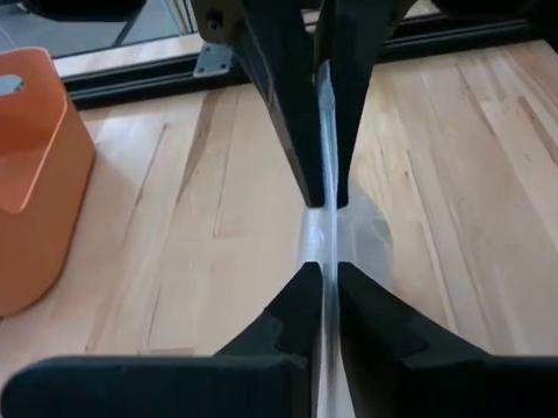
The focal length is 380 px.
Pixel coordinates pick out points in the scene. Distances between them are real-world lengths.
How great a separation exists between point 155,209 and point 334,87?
31.9 cm

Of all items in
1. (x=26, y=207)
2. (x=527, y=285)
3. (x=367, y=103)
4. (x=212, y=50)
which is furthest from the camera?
(x=212, y=50)

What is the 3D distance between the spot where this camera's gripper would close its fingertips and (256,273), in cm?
21.2

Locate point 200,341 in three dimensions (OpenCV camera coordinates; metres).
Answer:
(-0.059, 0.101, 0.286)

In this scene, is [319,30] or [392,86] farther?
[392,86]

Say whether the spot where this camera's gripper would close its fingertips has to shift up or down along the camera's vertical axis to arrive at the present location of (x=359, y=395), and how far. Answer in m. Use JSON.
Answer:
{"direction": "down", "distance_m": 0.019}

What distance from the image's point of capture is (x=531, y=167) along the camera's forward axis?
1.075ft

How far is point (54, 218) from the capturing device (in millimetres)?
353

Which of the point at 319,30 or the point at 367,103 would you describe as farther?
the point at 367,103

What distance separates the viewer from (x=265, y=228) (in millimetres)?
345

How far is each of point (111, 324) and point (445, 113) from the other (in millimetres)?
383

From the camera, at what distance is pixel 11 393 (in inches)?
1.42

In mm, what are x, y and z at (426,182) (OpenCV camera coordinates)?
(135, -24, 341)

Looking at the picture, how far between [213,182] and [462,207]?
241mm

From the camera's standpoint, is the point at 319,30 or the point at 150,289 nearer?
the point at 319,30

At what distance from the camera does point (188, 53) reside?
21.75 inches

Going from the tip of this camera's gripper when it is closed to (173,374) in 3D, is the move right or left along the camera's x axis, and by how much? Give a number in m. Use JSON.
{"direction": "left", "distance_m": 0.024}

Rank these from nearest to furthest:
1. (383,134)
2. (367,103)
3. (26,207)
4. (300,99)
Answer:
1. (300,99)
2. (26,207)
3. (383,134)
4. (367,103)

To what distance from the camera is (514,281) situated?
10.47 inches

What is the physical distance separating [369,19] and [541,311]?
9.65 inches

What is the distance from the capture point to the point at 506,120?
0.371 m

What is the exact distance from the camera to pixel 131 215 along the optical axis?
1.279 feet

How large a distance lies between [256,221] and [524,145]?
26.3 cm

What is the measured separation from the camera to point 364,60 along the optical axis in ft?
0.348

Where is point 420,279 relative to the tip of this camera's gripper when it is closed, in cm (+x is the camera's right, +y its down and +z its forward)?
(9.3, 3.4, 17.4)

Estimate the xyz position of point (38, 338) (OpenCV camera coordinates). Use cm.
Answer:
(-20.0, 10.8, 31.7)

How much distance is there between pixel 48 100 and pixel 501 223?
1.606 ft
